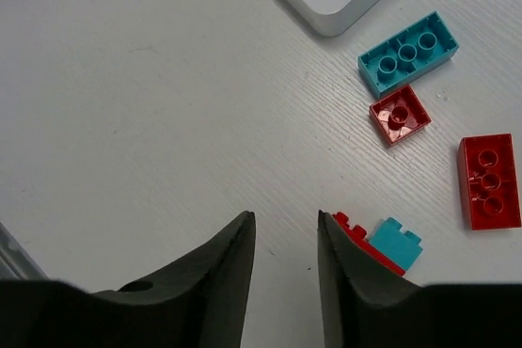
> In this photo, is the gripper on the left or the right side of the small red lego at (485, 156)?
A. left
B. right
A. left
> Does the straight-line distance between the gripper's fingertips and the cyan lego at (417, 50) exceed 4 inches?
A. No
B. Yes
B. Yes
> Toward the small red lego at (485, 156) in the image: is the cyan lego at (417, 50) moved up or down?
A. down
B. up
A. down
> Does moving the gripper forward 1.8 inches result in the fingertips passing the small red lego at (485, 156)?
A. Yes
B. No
B. No
